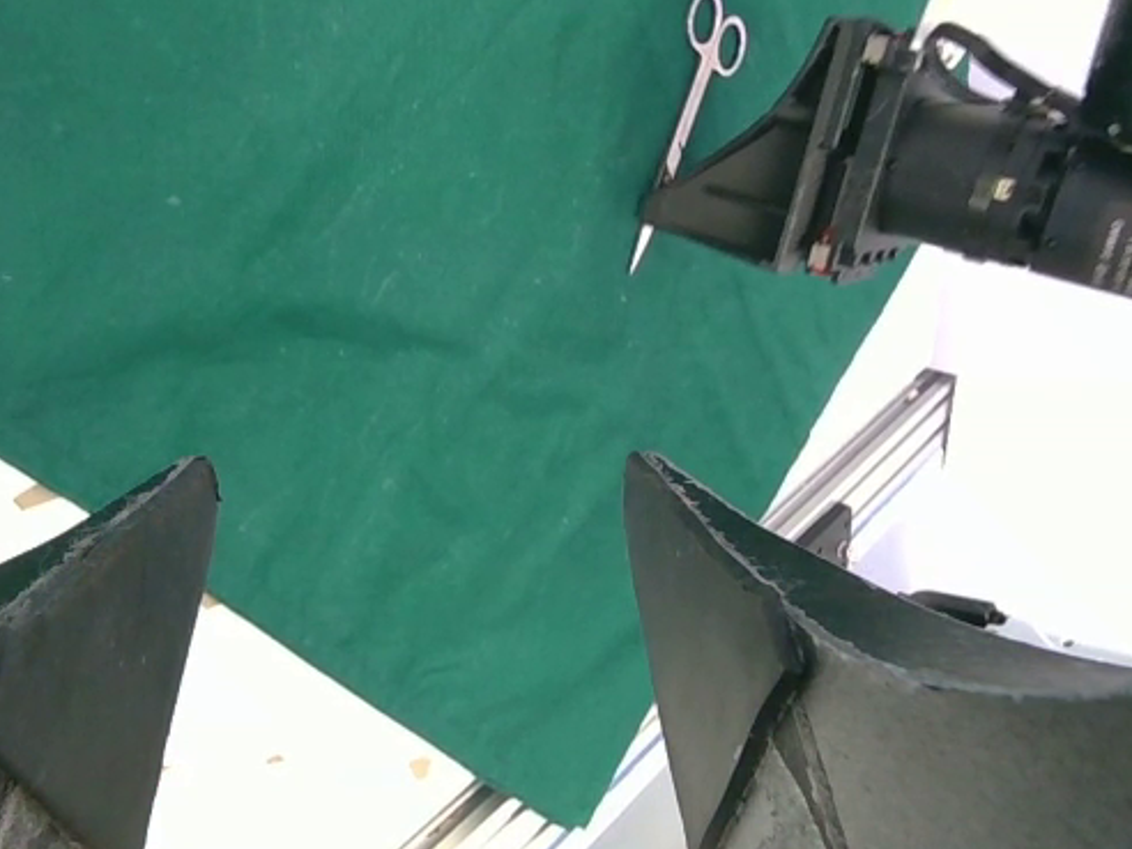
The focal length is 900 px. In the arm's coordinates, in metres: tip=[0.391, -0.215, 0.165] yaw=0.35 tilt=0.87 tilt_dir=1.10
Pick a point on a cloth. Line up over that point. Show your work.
Cloth: at (212, 106)
Going straight down, the gripper lands at: (95, 289)
Error right in the picture ≈ 0.039 m
Error up in the picture ≈ 0.049 m
Picture right, in the arm's axes = (cos(yaw), sin(yaw)) = (cos(0.35), sin(0.35)) = (0.939, 0.343)
Picture up, in the arm's axes = (-sin(yaw), cos(yaw)) = (-0.343, 0.939)
Move = error right × picture right + error up × picture up = 0.039 × (0.939, 0.343) + 0.049 × (-0.343, 0.939) = (0.020, 0.059) m
New position = tip + move = (0.391, -0.215) + (0.020, 0.059) = (0.411, -0.156) m
Distance to move = √(0.020² + 0.059²) = 0.062 m
Lined up already (within 0.02 m)? 0.062 ≥ 0.02, so no
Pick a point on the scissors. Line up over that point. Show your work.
Scissors: at (714, 60)
Going straight down, the gripper lands at: (95, 289)
Error right in the picture ≈ 0.299 m
Error up in the picture ≈ 0.062 m
Picture right, in the arm's axes = (cos(yaw), sin(yaw)) = (cos(0.35), sin(0.35)) = (0.939, 0.343)
Picture up, in the arm's axes = (-sin(yaw), cos(yaw)) = (-0.343, 0.939)
Move = error right × picture right + error up × picture up = 0.299 × (0.939, 0.343) + 0.062 × (-0.343, 0.939) = (0.259, 0.161) m
New position = tip + move = (0.391, -0.215) + (0.259, 0.161) = (0.650, -0.054) m
Distance to move = √(0.259² + 0.161²) = 0.305 m
Lined up already (within 0.02 m)? 0.305 ≥ 0.02, so no
